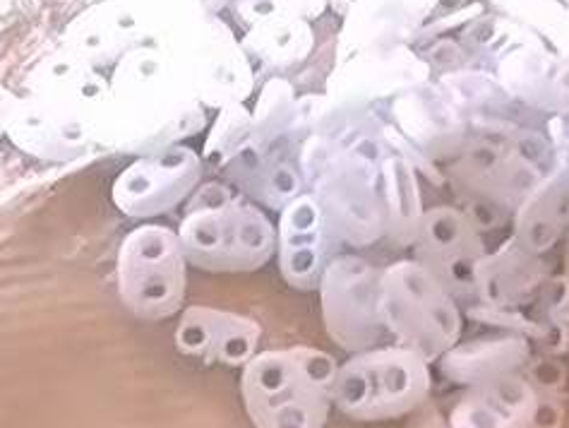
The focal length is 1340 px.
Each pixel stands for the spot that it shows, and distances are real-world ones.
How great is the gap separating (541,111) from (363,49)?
0.147ft

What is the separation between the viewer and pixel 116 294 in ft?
1.00

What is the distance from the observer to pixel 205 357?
298 mm

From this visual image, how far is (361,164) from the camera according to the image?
30.8 cm

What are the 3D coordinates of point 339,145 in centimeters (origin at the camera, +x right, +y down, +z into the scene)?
(1.3, -1.6, 31.0)

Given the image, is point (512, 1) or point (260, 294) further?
point (512, 1)

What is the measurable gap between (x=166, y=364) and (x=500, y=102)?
0.10 m

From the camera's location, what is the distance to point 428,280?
30.1 cm

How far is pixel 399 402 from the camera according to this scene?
11.40 inches

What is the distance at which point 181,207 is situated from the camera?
0.32 m

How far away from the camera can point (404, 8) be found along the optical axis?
0.33 meters

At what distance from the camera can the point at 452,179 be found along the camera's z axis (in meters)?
0.32

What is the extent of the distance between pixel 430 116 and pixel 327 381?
66mm

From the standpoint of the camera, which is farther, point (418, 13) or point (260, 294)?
point (418, 13)

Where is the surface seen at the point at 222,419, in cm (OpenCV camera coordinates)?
(-1.4, 4.5, 29.3)

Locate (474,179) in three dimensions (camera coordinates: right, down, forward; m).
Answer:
(0.044, -0.008, 0.315)

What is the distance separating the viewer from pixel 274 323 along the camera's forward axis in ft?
1.00

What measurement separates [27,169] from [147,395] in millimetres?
65
